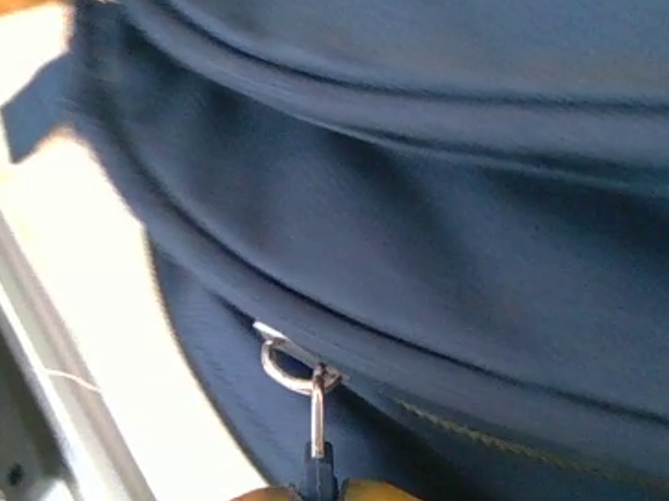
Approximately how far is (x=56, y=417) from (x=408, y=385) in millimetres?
228

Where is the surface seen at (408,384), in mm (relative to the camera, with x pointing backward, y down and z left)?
(-82, 15, -8)

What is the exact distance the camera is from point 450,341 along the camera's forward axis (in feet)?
0.268

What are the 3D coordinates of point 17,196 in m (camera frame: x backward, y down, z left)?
(-0.291, -0.022, 0.129)

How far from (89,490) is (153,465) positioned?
3.9cm

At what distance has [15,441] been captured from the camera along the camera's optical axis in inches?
10.81

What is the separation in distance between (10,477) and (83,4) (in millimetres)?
231

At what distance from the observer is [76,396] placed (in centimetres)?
26.8

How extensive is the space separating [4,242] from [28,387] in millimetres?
63

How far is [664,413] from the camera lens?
0.235 feet

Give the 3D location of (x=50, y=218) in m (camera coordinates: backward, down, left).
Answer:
(-0.278, -0.012, 0.110)

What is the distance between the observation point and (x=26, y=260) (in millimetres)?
289

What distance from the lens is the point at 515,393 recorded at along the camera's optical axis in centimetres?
7.7

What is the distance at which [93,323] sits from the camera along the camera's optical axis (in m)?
0.261

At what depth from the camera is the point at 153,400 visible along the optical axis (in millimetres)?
242

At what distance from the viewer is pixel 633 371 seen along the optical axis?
0.244 feet

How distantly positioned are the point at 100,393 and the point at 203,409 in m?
0.053
